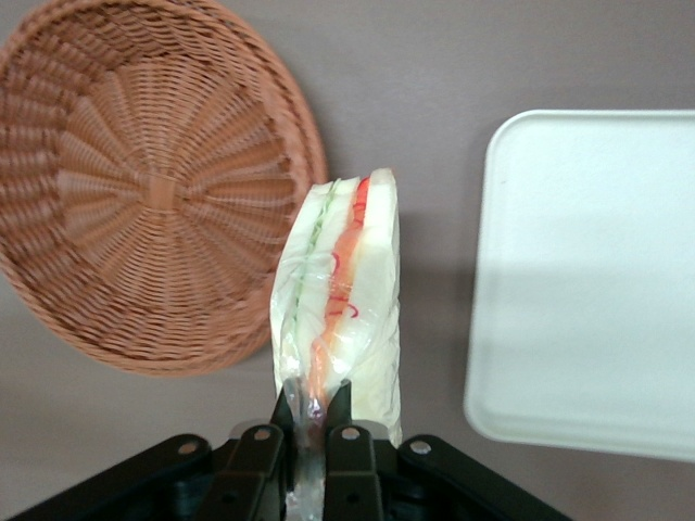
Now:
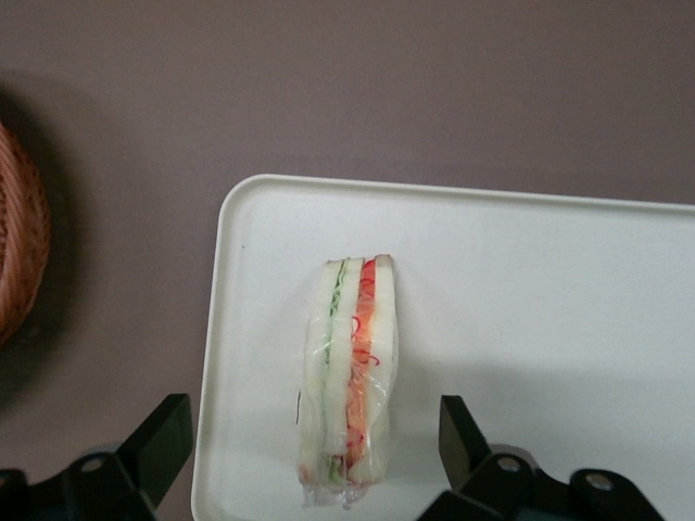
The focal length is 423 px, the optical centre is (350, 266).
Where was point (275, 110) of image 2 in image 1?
[532, 40]
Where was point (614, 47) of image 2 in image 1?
out of view
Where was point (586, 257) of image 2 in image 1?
out of view
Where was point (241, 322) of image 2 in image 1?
[501, 252]
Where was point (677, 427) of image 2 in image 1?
out of view
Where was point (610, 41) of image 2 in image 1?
out of view
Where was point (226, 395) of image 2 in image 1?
[488, 316]
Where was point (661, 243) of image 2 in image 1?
out of view
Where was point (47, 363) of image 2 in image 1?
hidden
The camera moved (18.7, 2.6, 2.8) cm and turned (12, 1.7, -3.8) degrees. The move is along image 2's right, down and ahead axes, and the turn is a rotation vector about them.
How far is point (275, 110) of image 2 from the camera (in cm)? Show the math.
Same point in image 1: (532, 40)
Lens distortion: small
Without the rotation = (532, 40) rotated by (-12, -1.7, 3.8) degrees = (514, 156)
Shift in x = 514 - 275 = 239 px
Pixels from centre = 514 - 350 = 164 px
Depth = (focal length * move right - pixels from centre * move ahead) / shift = (423 * 18.7 - 164 * 2.8) / 239 = (7910.1 - 459.2) / 239 = 7450.9 / 239 = 31.2 cm
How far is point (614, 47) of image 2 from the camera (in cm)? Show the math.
Same point in image 1: out of view, so can't triangulate
Depth: about 28.3 cm
